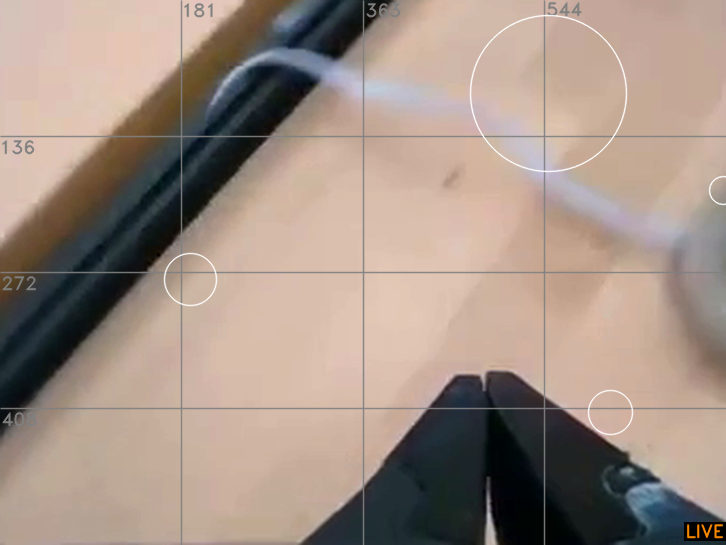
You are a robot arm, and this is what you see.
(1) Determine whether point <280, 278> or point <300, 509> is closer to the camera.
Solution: point <300, 509>
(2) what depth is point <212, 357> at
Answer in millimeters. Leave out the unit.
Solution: 281
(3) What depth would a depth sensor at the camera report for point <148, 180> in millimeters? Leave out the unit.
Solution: 315
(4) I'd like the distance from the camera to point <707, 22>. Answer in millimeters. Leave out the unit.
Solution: 324
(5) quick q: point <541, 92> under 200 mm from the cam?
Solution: no
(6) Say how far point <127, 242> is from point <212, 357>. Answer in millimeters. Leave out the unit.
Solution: 65
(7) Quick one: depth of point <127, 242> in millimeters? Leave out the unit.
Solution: 303
